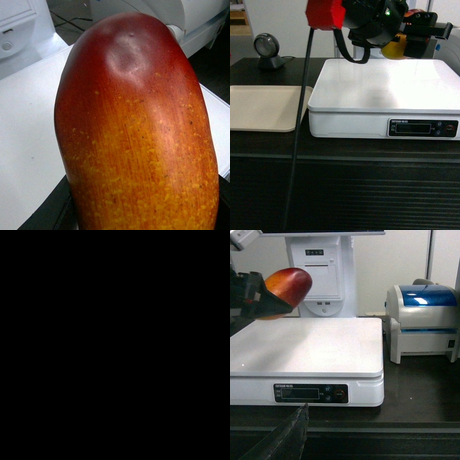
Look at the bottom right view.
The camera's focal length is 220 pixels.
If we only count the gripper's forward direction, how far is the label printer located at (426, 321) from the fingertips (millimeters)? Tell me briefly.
Still 413 mm.
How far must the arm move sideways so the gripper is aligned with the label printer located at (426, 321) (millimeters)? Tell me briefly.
Maybe 108 mm to the right.
